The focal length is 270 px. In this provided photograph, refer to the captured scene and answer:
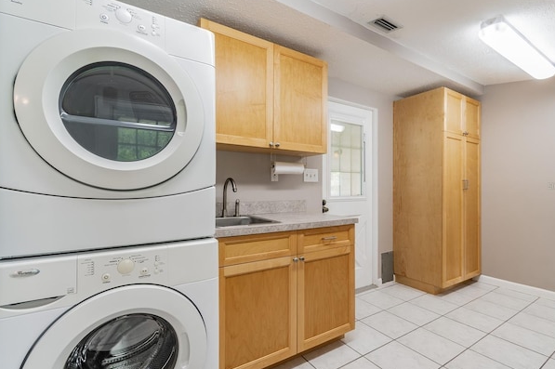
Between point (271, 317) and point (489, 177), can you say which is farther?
point (489, 177)

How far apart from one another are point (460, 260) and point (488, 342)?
3.60 feet

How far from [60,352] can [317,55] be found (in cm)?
231

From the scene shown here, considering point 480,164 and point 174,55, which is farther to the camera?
point 480,164

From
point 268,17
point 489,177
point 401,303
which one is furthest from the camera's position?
point 489,177

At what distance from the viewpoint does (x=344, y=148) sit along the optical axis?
2845mm

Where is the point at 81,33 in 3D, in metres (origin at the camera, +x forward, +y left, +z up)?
(0.88, 0.63, 0.49)

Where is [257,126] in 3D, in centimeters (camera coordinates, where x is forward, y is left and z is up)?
(179, 13, 39)

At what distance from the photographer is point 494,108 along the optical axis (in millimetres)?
3022

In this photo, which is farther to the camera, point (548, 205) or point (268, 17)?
point (548, 205)

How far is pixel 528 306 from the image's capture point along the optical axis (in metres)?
2.45

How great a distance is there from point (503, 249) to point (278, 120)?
3.02 m

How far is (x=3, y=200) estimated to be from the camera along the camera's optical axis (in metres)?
0.81

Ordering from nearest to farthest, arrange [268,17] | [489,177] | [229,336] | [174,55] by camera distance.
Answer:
1. [174,55]
2. [229,336]
3. [268,17]
4. [489,177]

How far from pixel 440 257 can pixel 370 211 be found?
81 cm

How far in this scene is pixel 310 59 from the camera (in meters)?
2.01

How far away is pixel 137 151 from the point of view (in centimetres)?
100

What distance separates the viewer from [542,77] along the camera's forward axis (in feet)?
7.88

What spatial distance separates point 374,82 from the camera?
2.73 m

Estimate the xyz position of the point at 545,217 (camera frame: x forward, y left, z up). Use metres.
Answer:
(2.66, -2.77, -0.34)

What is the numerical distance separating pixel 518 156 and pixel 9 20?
4.00 m

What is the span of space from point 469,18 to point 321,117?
46.8 inches

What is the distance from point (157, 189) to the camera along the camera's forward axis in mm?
1016
